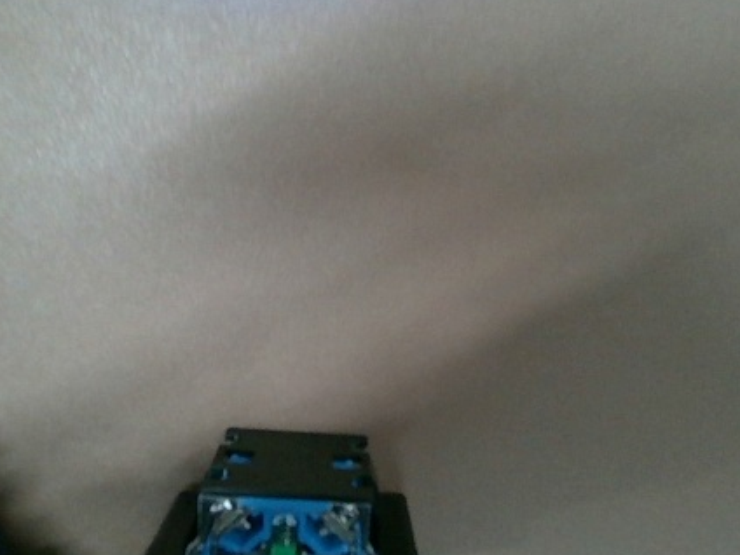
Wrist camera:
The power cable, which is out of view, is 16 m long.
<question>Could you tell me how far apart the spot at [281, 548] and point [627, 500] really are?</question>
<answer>8.5 centimetres</answer>
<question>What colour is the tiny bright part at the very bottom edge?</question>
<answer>Green</answer>
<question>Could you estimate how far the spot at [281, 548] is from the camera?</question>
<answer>I'd say 12.5 centimetres.</answer>
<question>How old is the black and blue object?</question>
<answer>The photo doesn't show how old it is.</answer>
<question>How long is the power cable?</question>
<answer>16 m long</answer>
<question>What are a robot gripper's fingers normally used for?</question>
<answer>They are used for grasping and holding objects.</answer>
